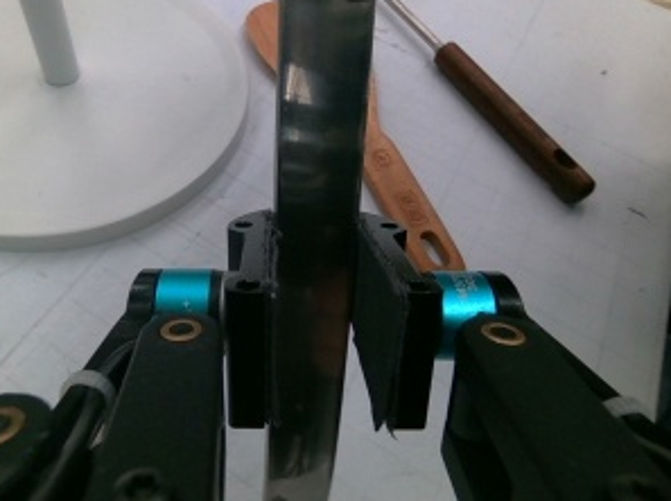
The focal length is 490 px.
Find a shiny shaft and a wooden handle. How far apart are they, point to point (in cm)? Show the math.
Shiny shaft: pixel (326, 21), depth ~ 7.4 cm
Wooden handle: pixel (529, 138), depth ~ 27.8 cm
Offset in the image plane ~ 14.3 cm
Depth offset = 27.8 - 7.4 = 20.4 cm
Total distance = sqrt(offset in the image plane**2 + depth offset**2) = sqrt(14.3**2 + 20.4**2) = 24.9 cm
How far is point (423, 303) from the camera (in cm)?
6.9
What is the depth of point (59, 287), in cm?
21.7
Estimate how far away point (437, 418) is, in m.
0.205
